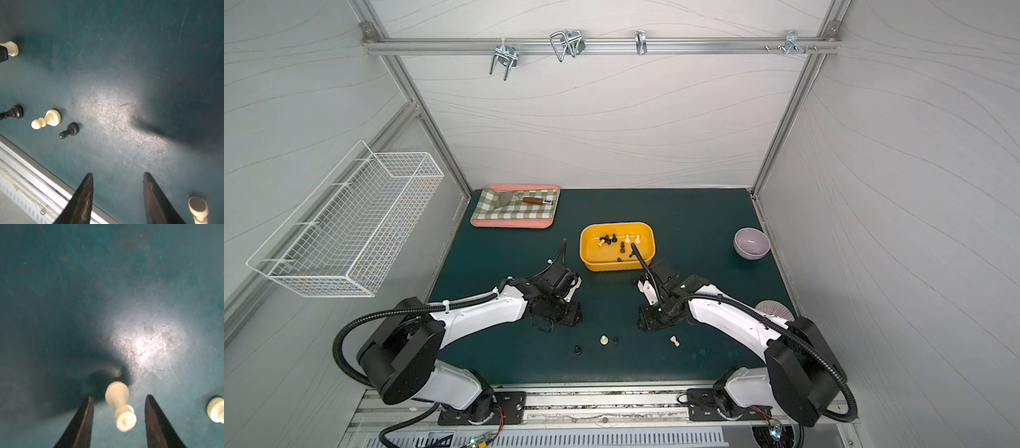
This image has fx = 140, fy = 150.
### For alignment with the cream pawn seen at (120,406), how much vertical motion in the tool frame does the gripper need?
Roughly 8 millimetres up.

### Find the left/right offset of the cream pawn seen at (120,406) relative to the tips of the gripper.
It comes to 1 millimetre to the right.

